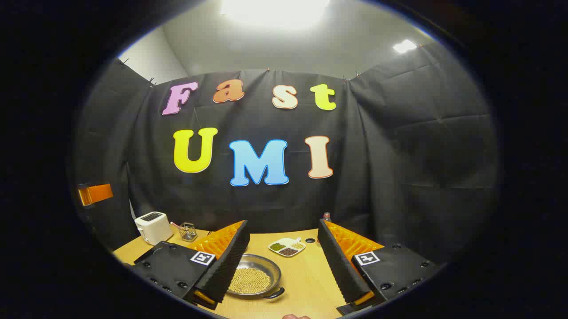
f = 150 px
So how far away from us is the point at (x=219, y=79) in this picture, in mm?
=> around 838 millimeters
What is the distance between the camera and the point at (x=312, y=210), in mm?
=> around 882 millimeters
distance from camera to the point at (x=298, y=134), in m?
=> around 0.904 meters
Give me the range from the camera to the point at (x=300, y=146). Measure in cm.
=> around 90.0 centimeters
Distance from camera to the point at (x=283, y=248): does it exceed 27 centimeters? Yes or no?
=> yes
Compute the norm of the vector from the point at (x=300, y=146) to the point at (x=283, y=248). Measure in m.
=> around 0.682 meters
